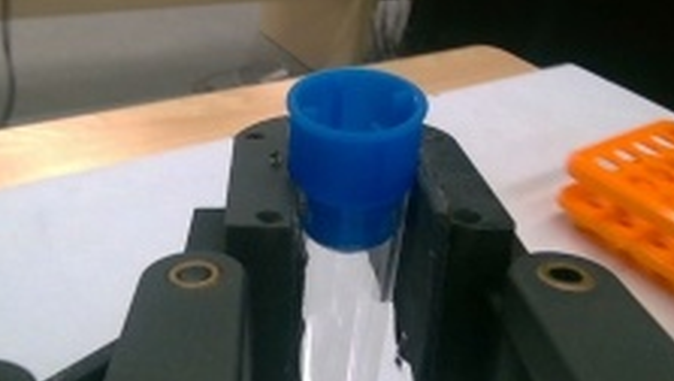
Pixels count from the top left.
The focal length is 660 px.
The blue-capped tube at x=355, y=243 appears at a camera distance of 0.093 m.
The spot at pixel x=343, y=243 lies at roughly 0.093 m from the camera.
The extra depth of the spot at pixel x=545, y=210 over the spot at pixel x=312, y=246 is 0.357 m.
Of the two, the spot at pixel x=237, y=28 and the spot at pixel x=22, y=328, the farther is the spot at pixel x=237, y=28.
Of the spot at pixel x=240, y=361 and the spot at pixel x=107, y=89, the one nearer the lens is the spot at pixel x=240, y=361.
As the crow flies, the blue-capped tube at x=355, y=243 to the spot at pixel x=22, y=328 is 0.251 m.
